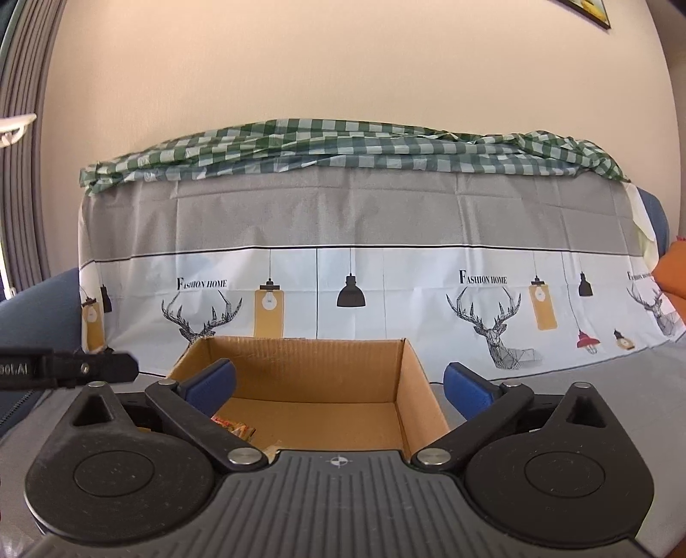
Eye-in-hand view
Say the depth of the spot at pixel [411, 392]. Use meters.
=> Roughly 0.362 meters
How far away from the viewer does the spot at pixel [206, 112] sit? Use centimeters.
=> Roughly 74.3 centimeters
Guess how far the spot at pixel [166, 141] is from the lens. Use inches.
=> Roughly 28.0 inches
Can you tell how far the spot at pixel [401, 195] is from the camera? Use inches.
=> Roughly 26.4 inches
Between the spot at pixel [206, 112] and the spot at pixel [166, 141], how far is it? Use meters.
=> Roughly 0.138 meters
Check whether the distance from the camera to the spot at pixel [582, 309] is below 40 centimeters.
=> No
